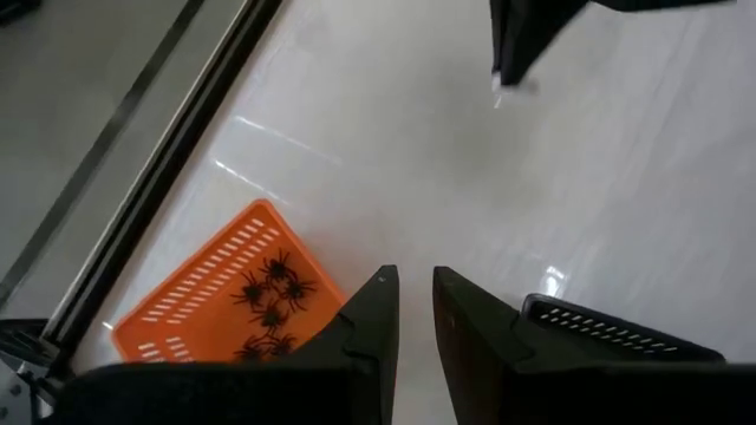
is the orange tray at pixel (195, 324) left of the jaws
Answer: yes
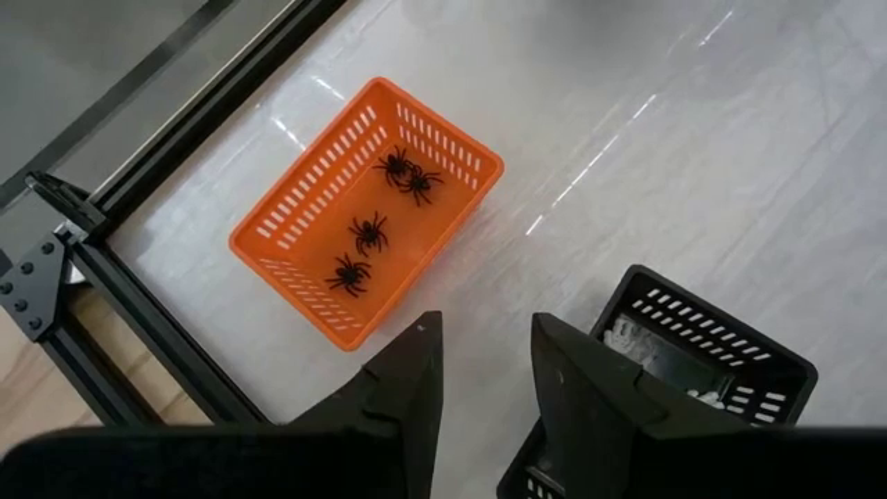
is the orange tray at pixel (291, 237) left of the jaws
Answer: yes
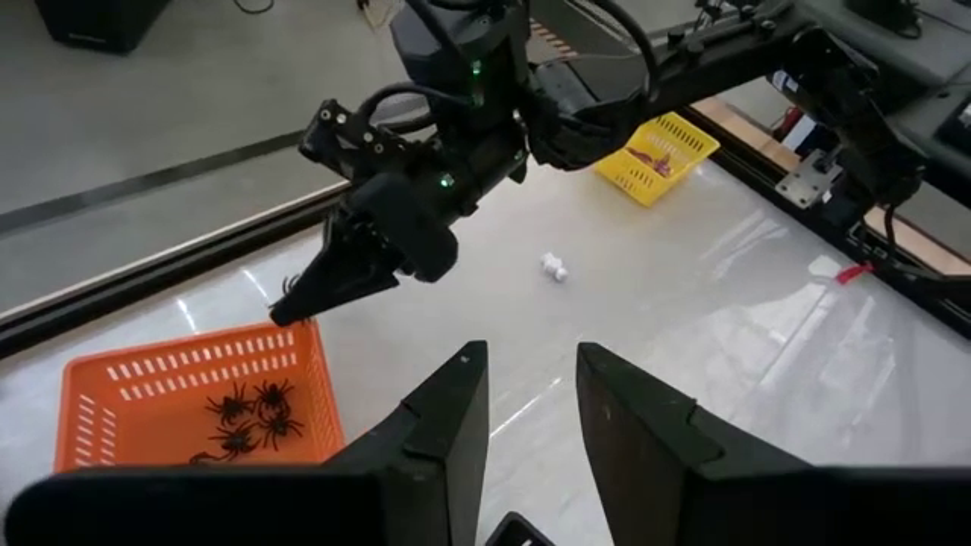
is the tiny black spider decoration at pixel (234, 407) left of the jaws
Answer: yes
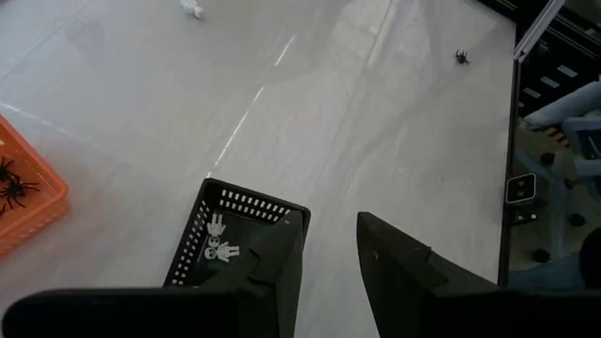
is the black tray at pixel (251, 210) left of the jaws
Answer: yes
